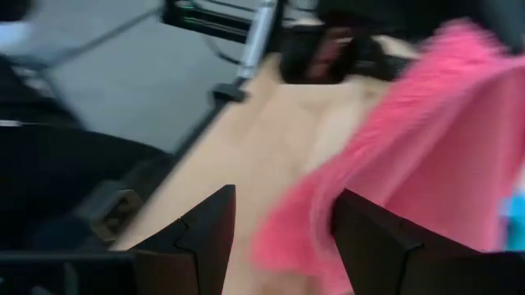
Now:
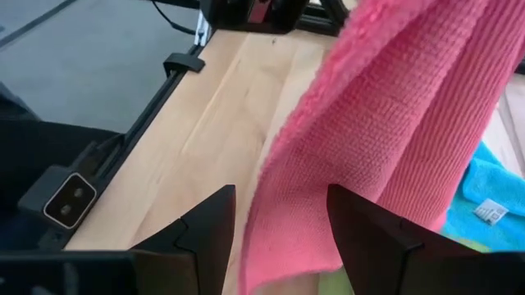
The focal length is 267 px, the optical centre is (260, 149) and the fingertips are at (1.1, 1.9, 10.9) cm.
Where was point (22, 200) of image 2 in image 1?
[75, 209]
